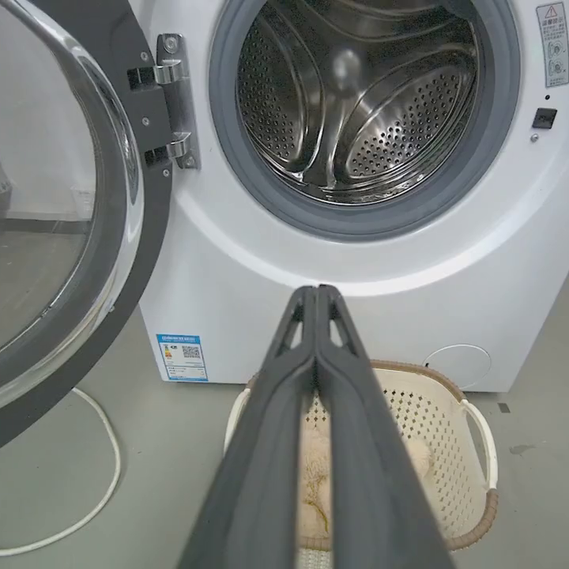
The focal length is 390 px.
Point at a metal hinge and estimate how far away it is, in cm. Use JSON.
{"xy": [173, 64], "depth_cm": 40.0}
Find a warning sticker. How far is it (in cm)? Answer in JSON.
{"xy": [180, 346], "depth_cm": 61.8}
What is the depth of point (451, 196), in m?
0.486
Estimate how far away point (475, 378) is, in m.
0.657
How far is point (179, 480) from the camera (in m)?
0.560
